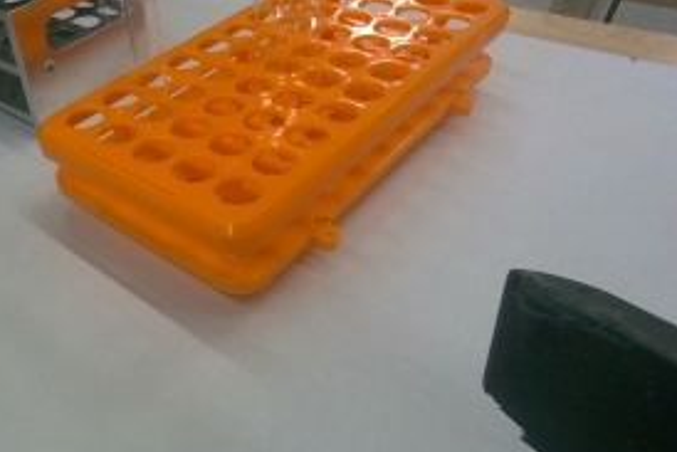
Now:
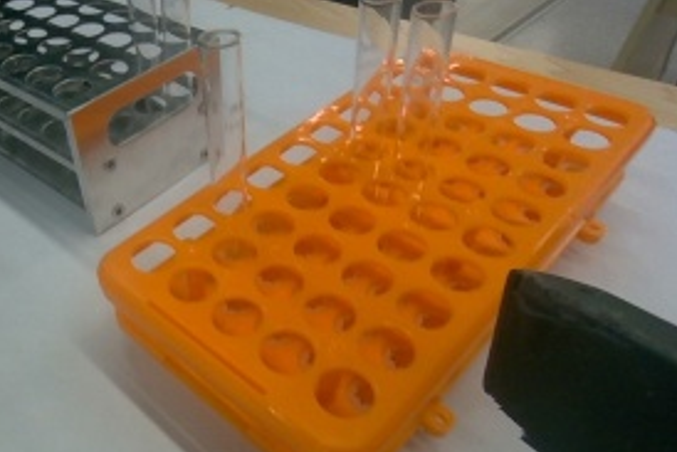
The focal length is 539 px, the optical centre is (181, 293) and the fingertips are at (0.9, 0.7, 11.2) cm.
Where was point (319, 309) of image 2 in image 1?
[222, 143]
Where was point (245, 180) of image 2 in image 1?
[166, 65]
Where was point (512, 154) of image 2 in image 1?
[390, 35]
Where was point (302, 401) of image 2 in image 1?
[204, 197]
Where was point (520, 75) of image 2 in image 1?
out of view
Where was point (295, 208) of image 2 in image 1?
[207, 82]
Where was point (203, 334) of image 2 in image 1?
[126, 164]
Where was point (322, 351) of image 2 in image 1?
[223, 168]
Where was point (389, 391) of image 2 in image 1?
[275, 187]
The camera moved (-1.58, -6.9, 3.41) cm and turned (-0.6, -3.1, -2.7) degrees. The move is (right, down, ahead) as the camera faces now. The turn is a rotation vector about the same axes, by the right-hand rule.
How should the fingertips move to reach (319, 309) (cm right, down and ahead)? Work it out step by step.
Same point in image 1: (222, 143)
Lens distortion: small
With the camera's turn undone = (222, 143) rotated by (0.6, 3.1, 2.7) degrees = (259, 139)
Shift in y = 139 - 309 = -170 px
Pixels from centre = 139 - 293 = -154 px
Depth = (focal length * move down - pixels from centre * move ahead) / shift = (539 * (-6.9) - (-154) * 3.41) / (-170) = (-3719.1 - (-525.14)) / (-170) = -3193.96 / (-170) = 18.8 cm
Right of the camera = (x - centre x) * depth / focal length = (319 - 181) * 18.8 / 539 = 4.8 cm
Down from the camera = (y - centre y) * depth / focal length = (309 - 293) * 18.8 / 539 = 0.6 cm
From the fingertips = (right, down, depth) - fingertips = (4.8, 0.6, 18.8) - (0.9, 0.7, 11.2) = (3.9, -0.1, 7.6) cm
Is that point where the fingertips would close? no
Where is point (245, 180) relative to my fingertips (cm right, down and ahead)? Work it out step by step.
Same point in image 1: (166, 65)
Lens distortion: small
With the camera's turn undone = (166, 65) rotated by (0.6, 3.1, 2.7) degrees = (206, 58)
Shift in y = 58 - 180 = -122 px
Pixels from centre = 58 - 293 = -235 px
Depth = (focal length * move down - pixels from centre * move ahead) / shift = (539 * (-6.9) - (-235) * 3.41) / (-122) = (-3719.1 - (-801.35)) / (-122) = -2917.75 / (-122) = 23.9 cm
Right of the camera = (x - centre x) * depth / focal length = (245 - 181) * 23.9 / 539 = 2.8 cm
Down from the camera = (y - centre y) * depth / focal length = (180 - 293) * 23.9 / 539 = -5.0 cm
From the fingertips = (right, down, depth) - fingertips = (2.8, -5.0, 23.9) - (0.9, 0.7, 11.2) = (1.9, -5.7, 12.7) cm
Is that point where the fingertips would close? no
